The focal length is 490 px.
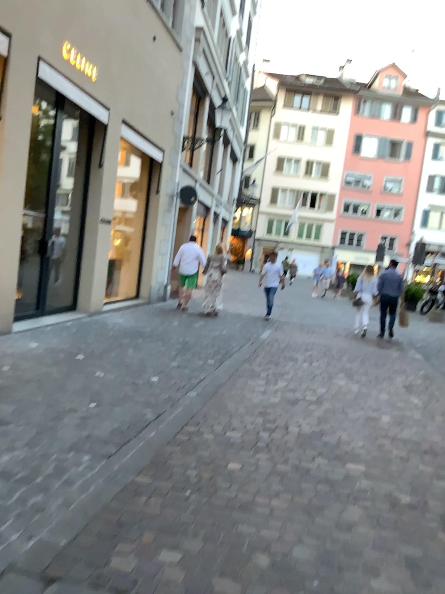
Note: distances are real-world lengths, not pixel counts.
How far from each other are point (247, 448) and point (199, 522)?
113cm

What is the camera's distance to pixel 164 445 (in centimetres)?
346

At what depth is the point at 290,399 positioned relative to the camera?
15.4ft

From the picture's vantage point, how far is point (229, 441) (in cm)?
368

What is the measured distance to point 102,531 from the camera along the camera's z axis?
2359 mm

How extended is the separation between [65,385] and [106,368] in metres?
0.58

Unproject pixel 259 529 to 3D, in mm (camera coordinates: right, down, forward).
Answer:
(193, 1215, 2516)

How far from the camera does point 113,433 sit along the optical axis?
3.53m

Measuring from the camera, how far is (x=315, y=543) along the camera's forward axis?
245 cm

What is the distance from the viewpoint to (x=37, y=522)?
239 centimetres

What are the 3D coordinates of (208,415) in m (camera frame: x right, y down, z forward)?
(-0.11, 1.04, 4.10)

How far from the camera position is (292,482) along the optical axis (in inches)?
122

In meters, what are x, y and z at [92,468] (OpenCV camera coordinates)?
(-0.78, 1.08, 2.99)

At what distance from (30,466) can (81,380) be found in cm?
144

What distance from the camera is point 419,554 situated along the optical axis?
95.7 inches
